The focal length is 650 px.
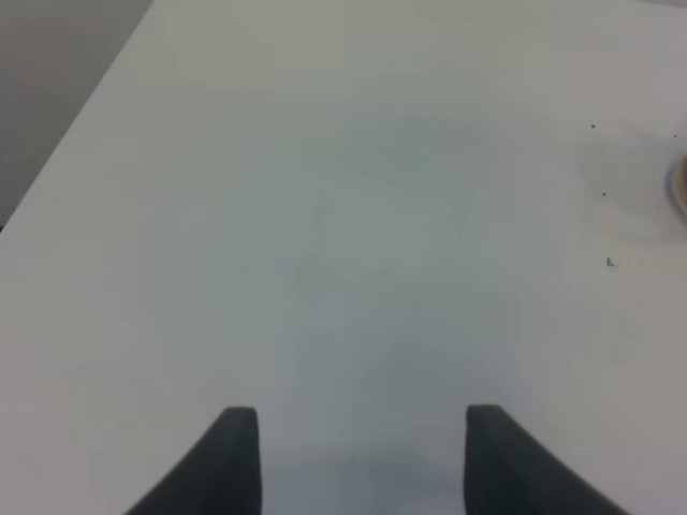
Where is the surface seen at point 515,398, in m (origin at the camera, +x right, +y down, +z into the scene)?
(0.105, 0.087, 0.397)

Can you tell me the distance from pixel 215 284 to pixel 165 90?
20.0 cm

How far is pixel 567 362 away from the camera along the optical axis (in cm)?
41.0

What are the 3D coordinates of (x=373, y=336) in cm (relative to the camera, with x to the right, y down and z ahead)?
(2.0, 5.3, 42.0)

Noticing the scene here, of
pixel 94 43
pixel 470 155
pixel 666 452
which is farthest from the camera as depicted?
pixel 94 43

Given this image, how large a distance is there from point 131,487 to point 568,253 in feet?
1.025

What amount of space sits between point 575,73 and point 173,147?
13.32 inches

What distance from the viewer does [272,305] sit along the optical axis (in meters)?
0.432

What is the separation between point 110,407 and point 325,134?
0.257m

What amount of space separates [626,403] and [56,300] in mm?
365

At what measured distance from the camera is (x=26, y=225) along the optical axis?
1.534 feet

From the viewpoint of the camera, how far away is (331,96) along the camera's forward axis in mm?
543

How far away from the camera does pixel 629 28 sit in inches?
23.19

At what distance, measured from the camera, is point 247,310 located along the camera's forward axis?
43.0 cm

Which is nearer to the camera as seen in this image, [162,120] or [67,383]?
[67,383]

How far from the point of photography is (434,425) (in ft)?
1.273

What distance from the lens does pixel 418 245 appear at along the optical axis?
458 millimetres

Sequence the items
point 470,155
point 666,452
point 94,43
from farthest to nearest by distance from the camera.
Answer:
point 94,43 > point 470,155 > point 666,452

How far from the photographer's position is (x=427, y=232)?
464 mm

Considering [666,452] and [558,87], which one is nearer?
[666,452]

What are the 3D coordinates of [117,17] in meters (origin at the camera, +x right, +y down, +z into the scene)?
(-0.230, -0.243, 0.675)

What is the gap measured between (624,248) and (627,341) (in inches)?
2.75

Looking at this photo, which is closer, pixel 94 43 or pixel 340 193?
pixel 340 193
